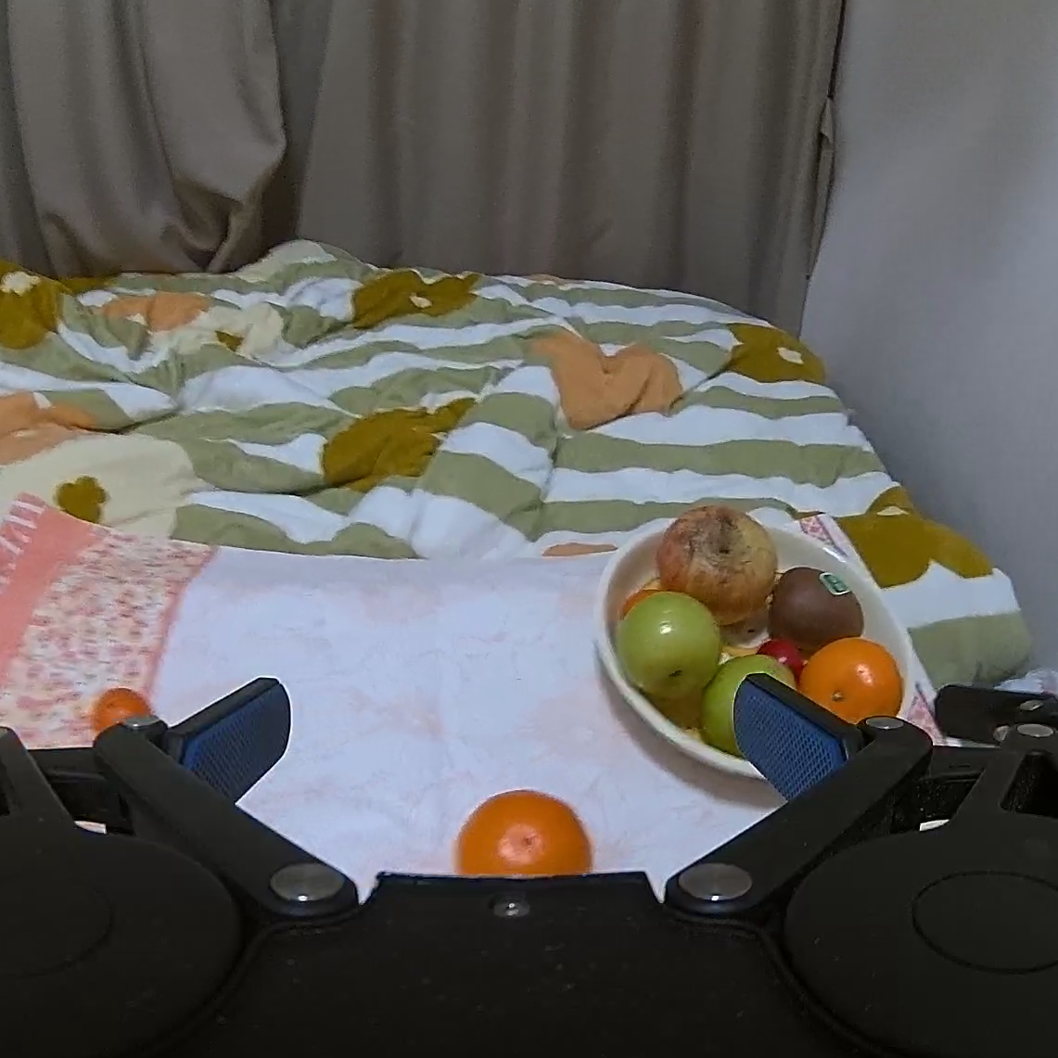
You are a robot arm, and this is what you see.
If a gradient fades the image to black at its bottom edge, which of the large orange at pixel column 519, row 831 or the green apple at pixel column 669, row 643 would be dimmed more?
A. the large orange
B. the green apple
A. the large orange

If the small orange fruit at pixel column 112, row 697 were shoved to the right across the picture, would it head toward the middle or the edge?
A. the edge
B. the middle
B. the middle

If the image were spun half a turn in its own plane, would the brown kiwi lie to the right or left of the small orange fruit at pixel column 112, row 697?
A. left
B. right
A. left

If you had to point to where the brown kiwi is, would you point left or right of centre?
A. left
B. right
B. right

